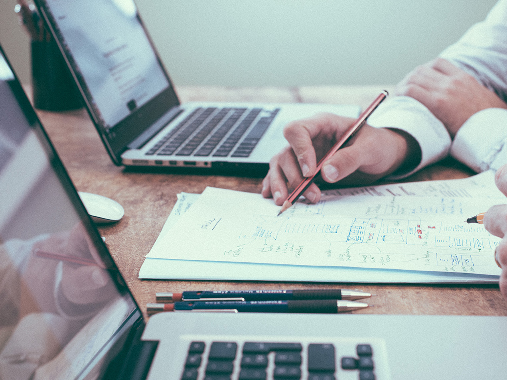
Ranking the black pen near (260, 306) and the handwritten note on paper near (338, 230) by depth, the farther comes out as the handwritten note on paper.
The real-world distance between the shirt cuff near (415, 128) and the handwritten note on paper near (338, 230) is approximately 18.5 cm.
